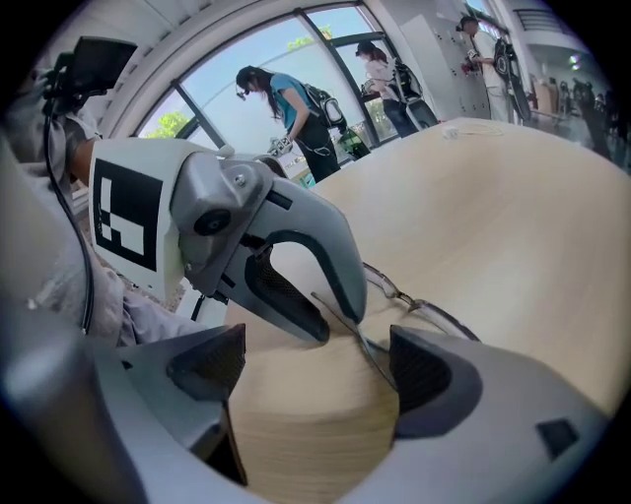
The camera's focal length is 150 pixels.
how far away is the spot at column 440, row 164 from the camera in this shot
0.21 m
What's the camera's distance to the spot at column 353, row 174?
0.36 m
Range to the spot at column 262, row 123?
1.38 m
What depth does the camera see the spot at column 432, row 164 at?
0.22 m
i need the depth for the spot at column 388, row 138
1.65 m
